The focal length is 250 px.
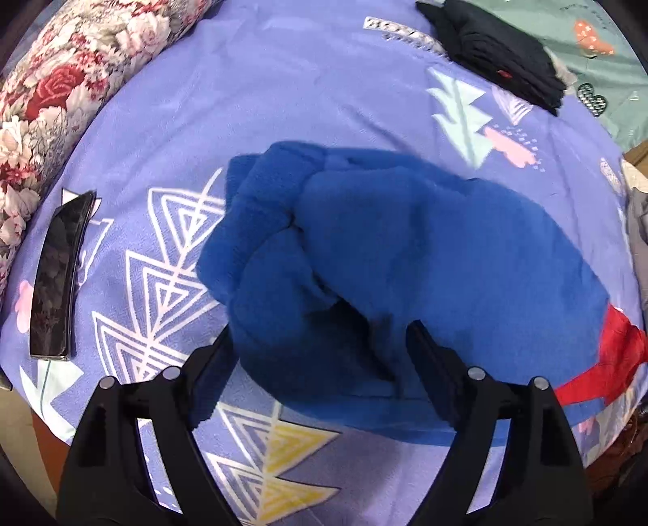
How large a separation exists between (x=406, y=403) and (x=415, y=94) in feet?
0.905

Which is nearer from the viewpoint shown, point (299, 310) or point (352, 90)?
point (299, 310)

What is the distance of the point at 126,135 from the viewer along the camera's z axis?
0.549 ft

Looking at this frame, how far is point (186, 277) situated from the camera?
0.140m

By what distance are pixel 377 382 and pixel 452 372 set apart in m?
0.041

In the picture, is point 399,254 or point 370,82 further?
point 370,82

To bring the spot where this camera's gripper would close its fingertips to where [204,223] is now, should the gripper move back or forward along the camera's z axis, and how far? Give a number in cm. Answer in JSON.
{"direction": "forward", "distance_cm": 2.1}

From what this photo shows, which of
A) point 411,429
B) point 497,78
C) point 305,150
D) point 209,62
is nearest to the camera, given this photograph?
point 411,429

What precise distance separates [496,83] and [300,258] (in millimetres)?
390

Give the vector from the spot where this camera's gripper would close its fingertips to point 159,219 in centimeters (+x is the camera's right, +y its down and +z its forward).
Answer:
(-11.5, -6.2, 1.6)

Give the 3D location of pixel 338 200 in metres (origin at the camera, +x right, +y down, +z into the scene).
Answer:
(0.007, -0.026, 0.114)

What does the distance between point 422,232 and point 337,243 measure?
0.135 feet

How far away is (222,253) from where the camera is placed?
0.109 metres

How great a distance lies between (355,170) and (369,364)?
0.310 ft

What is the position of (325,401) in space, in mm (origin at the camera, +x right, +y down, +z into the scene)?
(1, 64, 97)

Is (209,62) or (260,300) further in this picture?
(209,62)

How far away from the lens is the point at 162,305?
13.1 centimetres

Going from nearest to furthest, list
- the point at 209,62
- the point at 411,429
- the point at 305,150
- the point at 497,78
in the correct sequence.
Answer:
the point at 411,429 → the point at 305,150 → the point at 209,62 → the point at 497,78

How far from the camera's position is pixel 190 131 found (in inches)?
6.80

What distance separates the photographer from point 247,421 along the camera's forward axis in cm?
10.7

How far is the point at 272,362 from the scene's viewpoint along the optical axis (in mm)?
98

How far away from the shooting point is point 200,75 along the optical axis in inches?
7.62

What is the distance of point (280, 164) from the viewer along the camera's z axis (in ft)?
0.404

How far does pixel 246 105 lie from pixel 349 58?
13.8cm

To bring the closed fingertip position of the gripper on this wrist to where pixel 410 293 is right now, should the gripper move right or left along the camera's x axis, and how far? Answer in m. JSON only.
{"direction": "right", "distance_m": 0.039}

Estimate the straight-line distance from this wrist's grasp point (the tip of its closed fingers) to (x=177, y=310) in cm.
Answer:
8.9

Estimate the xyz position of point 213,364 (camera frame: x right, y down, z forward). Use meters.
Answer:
(-0.041, 0.040, 0.080)
